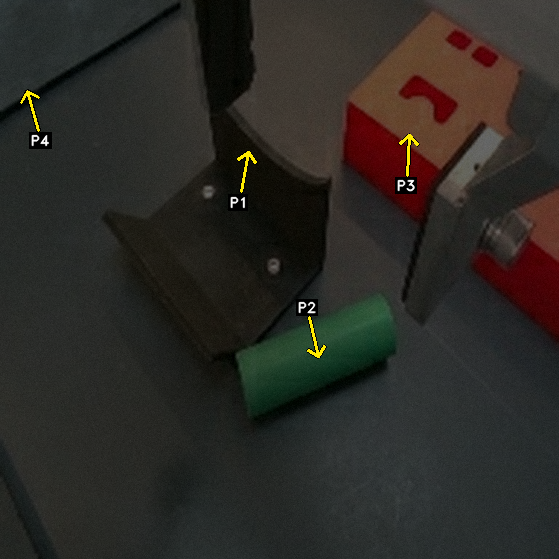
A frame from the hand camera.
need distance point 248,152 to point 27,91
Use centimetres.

~23.5cm

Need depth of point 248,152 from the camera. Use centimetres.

~33.2cm

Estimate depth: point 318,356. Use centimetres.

~28.0cm

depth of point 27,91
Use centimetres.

~41.9cm

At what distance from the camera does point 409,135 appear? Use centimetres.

~33.1cm

